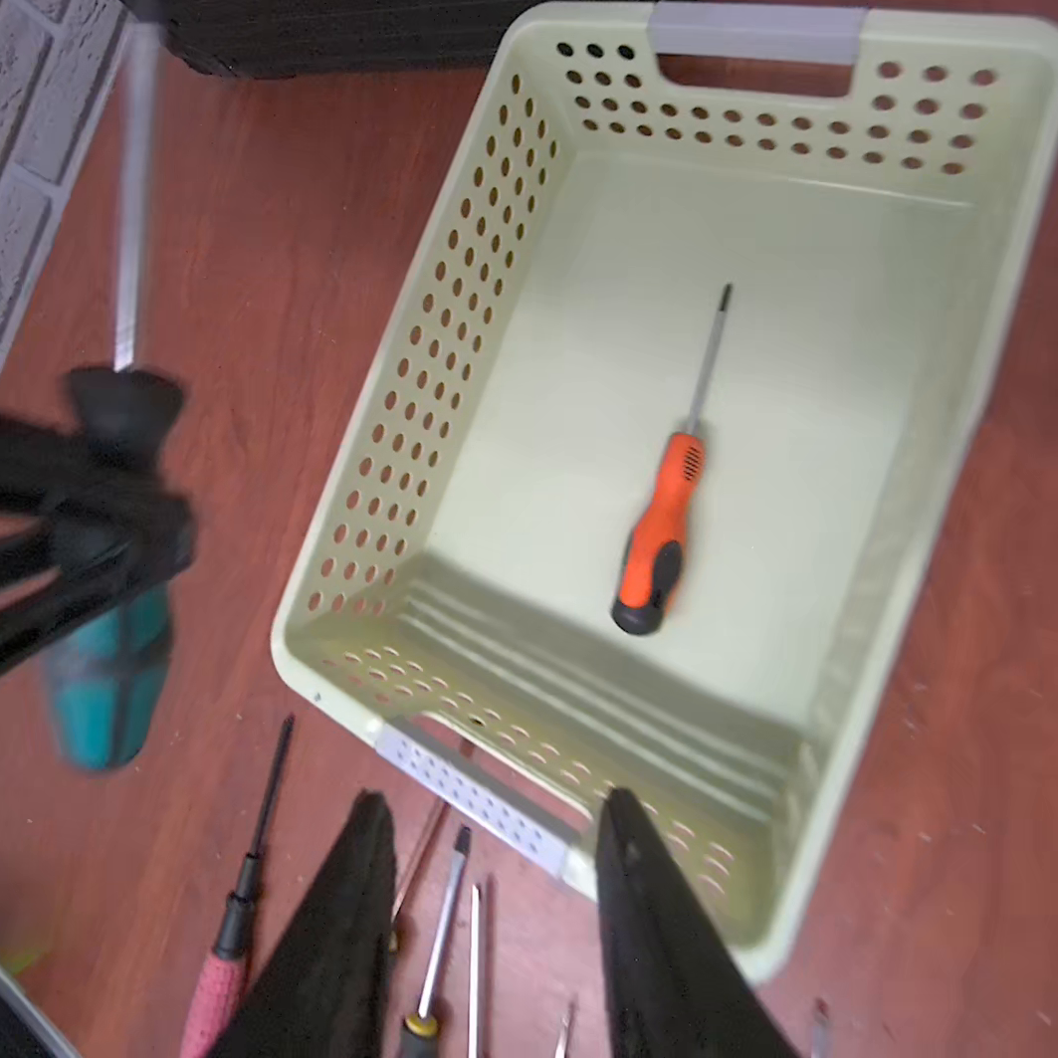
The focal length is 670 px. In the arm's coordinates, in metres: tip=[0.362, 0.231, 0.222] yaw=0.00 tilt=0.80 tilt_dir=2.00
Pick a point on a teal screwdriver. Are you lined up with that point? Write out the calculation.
Teal screwdriver: at (110, 682)
Where the gripper would land if it went straight down: (708, 707)
Gap right in the picture ≈ -0.117 m
Gap up in the picture ≈ 0.015 m
Picture right, in the arm's axes = (cos(yaw), sin(yaw)) = (cos(0.00), sin(0.00)) = (1.000, 0.000)
Picture up, in the arm's axes = (-sin(yaw), cos(yaw)) = (0.000, 1.000)
Move = gap right × picture right + gap up × picture up = -0.117 × (1.000, 0.000) + 0.015 × (0.000, 1.000) = (-0.117, 0.015) m
Target = tip + move = (0.362, 0.231) + (-0.117, 0.015) = (0.245, 0.246) m
Distance to move = √((-0.117)² + 0.015²) = 0.118 m
Lined up (within 0.02 m)? 0.118 ≥ 0.02, so no
